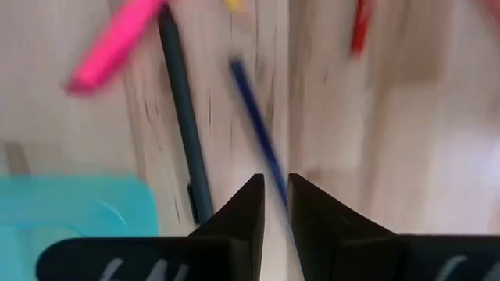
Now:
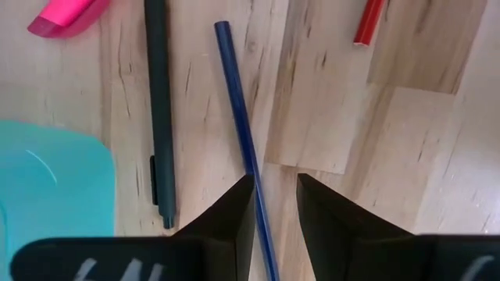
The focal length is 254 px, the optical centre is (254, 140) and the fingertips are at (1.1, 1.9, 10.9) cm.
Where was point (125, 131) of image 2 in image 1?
[159, 164]
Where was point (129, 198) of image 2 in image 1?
[171, 225]
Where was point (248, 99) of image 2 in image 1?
[266, 117]
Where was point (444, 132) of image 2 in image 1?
[437, 120]
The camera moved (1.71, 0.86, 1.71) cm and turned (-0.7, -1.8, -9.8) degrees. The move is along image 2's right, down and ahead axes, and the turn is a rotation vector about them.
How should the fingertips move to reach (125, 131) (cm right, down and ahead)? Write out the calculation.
Match in image 1: (159, 164)
Lens distortion: small
Without the rotation = (159, 164) rotated by (0.7, 1.8, 9.8) degrees = (166, 145)
Parallax in x = 166 - 125 = 41 px
Pixels from centre = 166 - 254 = -88 px
Depth = (focal length * move right - pixels from centre * move ahead) / parallax = (254 * 1.71 - (-88) * 1.71) / 41 = (434.34 - (-150.48)) / 41 = 584.82 / 41 = 14.3 cm
Right of the camera = (x - centre x) * depth / focal length = (125 - 254) * 14.3 / 254 = -7.3 cm
Down from the camera = (y - centre y) * depth / focal length = (131 - 140) * 14.3 / 254 = -0.5 cm
From the fingertips = (right, down, depth) - fingertips = (-7.3, -0.5, 14.3) - (1.1, 1.9, 10.9) = (-8.4, -2.4, 3.4) cm
If I closed now, would that point be between the fingertips? no
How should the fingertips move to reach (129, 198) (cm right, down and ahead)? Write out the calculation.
Match in image 1: (171, 225)
Lens distortion: small
Without the rotation = (171, 225) rotated by (0.7, 1.8, 9.8) degrees = (167, 206)
Parallax in x = 167 - 129 = 38 px
Pixels from centre = 167 - 254 = -87 px
Depth = (focal length * move right - pixels from centre * move ahead) / parallax = (254 * 1.71 - (-87) * 1.71) / 38 = (434.34 - (-148.77)) / 38 = 583.11 / 38 = 15.3 cm
Right of the camera ≈ -7.7 cm
Down from the camera ≈ 3.6 cm
From the fingertips = (right, down, depth) - fingertips = (-7.7, 3.6, 15.3) - (1.1, 1.9, 10.9) = (-8.8, 1.7, 4.4) cm
If I closed now, would that point be between the fingertips? no
